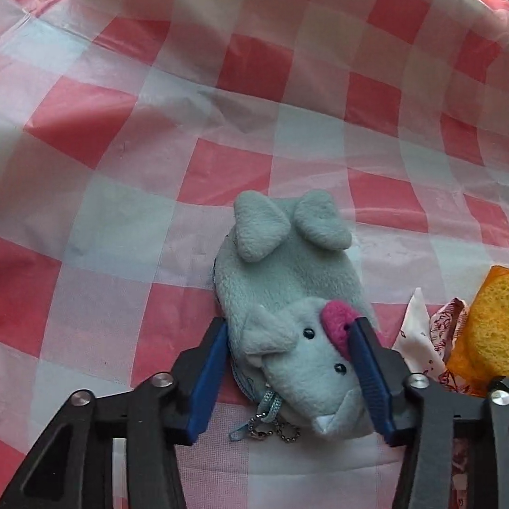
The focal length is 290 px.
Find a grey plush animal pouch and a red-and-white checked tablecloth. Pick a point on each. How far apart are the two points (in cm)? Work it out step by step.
Grey plush animal pouch: at (289, 301), depth: about 12.5 cm
Red-and-white checked tablecloth: at (152, 112), depth: about 15.6 cm
Difference in the image plane: about 14.0 cm
Depth difference = 15.6 - 12.5 = 3.1 cm
Distance = sqrt(difference in the image plane^2 + depth difference^2) = sqrt(14.0^2 + 3.1^2) = 14.3 cm
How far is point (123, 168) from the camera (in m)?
0.150
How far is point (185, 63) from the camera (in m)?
0.187
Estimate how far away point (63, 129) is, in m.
0.108
